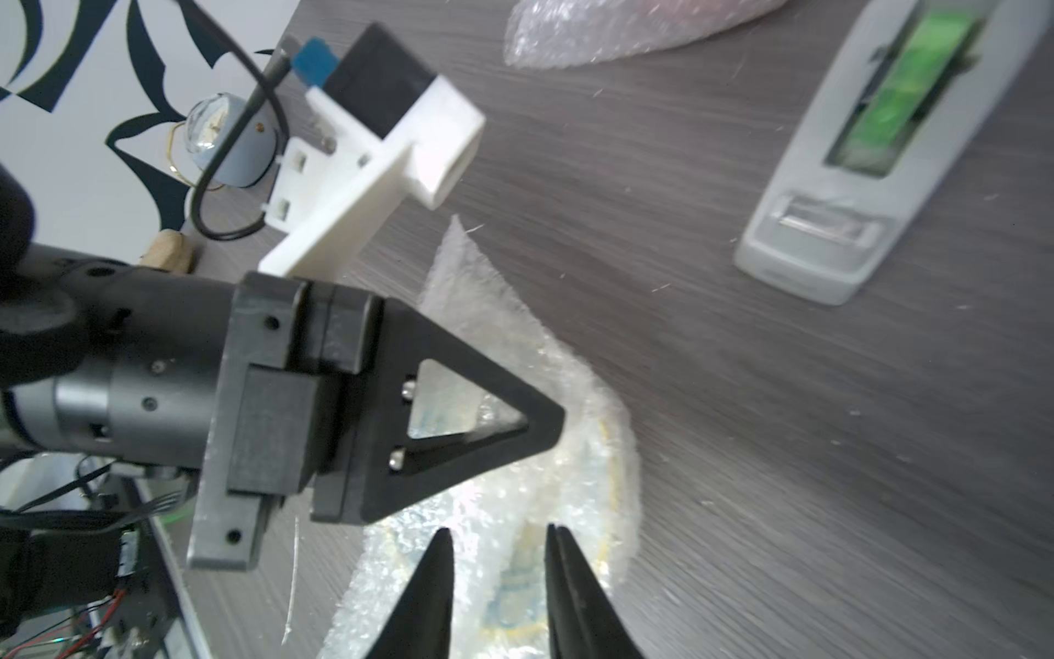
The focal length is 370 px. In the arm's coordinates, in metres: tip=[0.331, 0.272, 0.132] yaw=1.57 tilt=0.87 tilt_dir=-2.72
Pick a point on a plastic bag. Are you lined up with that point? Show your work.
Plastic bag: pixel (576, 486)
Spot straight below the gripper: (611, 500)
Gap right in the picture: about -0.003 m
Gap up in the picture: about 0.009 m
Picture right, in the arm's axes = (cos(yaw), sin(yaw)) = (cos(1.57), sin(1.57)) = (0.001, 1.000)
Picture up, in the arm's axes = (-sin(yaw), cos(yaw)) = (-1.000, 0.001)
Move = gap right * picture right + gap up * picture up = -0.003 * (0.001, 1.000) + 0.009 * (-1.000, 0.001) = (-0.009, -0.003) m
Target = tip + move = (0.331, 0.272) + (-0.009, -0.003) = (0.322, 0.269) m
Distance to move = sqrt((-0.009)^2 + (-0.003)^2) = 0.009 m
Lined up (within 0.02 m)? 0.009 < 0.02, so yes
